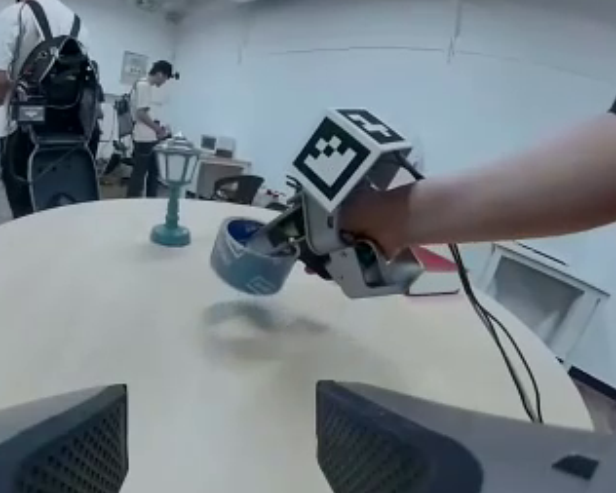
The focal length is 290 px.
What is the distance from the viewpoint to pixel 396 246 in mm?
263

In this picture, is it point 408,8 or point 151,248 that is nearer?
point 151,248

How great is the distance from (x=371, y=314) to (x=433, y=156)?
2647 mm

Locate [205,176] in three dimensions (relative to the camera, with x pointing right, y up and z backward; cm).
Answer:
(-149.8, 107.2, -416.3)

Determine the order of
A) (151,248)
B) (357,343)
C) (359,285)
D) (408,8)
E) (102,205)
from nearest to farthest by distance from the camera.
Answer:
(359,285), (357,343), (151,248), (102,205), (408,8)

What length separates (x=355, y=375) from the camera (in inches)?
11.35

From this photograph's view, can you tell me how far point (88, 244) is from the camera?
0.38 meters

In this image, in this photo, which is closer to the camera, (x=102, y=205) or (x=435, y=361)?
(x=435, y=361)

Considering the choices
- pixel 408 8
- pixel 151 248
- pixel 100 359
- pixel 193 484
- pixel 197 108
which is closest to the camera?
pixel 193 484

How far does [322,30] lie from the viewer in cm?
306.1

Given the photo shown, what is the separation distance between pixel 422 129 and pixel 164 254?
9.295 feet

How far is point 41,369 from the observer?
159 mm

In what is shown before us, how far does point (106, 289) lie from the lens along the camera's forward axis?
0.955ft

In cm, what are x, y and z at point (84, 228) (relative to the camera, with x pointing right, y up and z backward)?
(-39.5, 3.3, -42.8)

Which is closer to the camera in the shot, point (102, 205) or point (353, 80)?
point (102, 205)

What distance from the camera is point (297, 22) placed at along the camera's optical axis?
3.20 meters

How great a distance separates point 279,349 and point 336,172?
180mm

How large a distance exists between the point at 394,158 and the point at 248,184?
2.90 meters

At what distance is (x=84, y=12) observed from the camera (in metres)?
2.86

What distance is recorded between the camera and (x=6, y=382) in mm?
132

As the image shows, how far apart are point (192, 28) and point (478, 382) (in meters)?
5.91

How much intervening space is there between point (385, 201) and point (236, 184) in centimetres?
287.6

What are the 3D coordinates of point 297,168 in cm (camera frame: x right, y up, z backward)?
(-0.8, 7.0, -26.4)
